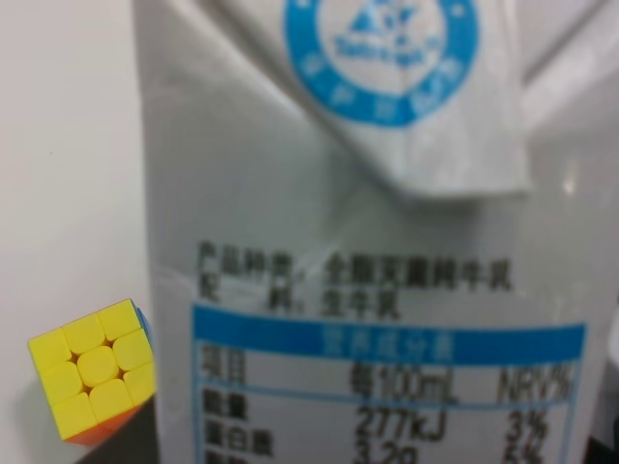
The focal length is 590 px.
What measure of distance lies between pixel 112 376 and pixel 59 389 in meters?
0.025

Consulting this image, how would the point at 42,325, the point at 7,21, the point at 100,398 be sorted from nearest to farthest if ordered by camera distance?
the point at 100,398
the point at 42,325
the point at 7,21

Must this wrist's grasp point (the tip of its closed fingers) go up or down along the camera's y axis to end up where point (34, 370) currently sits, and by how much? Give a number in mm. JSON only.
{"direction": "down", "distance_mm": 54}

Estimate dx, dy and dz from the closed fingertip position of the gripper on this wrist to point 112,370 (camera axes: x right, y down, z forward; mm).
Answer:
(-104, 41, 180)

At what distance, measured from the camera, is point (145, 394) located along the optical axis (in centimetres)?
29.8

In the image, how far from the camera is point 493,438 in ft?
0.252

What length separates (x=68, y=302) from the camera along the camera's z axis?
0.370m

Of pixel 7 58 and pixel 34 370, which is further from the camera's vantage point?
pixel 7 58

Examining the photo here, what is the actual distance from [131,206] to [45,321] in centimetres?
9.0

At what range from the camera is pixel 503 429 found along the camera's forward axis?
0.078 metres

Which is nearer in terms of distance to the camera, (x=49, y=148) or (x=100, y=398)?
(x=100, y=398)

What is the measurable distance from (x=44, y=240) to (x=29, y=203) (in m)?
0.028

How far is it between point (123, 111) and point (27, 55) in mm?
82

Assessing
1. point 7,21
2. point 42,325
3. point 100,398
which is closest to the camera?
point 100,398

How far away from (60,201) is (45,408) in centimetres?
13.2

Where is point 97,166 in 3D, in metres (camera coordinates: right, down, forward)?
(-0.147, -0.046, 0.405)

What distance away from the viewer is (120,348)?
0.999 ft

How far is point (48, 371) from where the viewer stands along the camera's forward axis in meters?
0.296

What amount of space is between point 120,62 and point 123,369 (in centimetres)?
24.2

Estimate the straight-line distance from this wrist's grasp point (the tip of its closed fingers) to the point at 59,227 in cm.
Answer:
31.6

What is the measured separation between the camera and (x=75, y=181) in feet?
1.310

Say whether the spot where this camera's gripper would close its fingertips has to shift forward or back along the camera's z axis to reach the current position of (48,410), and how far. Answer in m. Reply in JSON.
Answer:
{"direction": "forward", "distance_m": 0.225}

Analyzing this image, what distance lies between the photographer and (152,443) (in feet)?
0.252

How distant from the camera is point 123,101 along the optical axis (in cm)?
42.6

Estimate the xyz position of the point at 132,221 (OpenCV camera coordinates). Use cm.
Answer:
(-11.9, -0.8, 39.5)

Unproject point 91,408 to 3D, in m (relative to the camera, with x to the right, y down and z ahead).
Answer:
(-0.109, 0.086, 0.293)

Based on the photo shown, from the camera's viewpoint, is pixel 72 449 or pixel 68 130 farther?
pixel 68 130
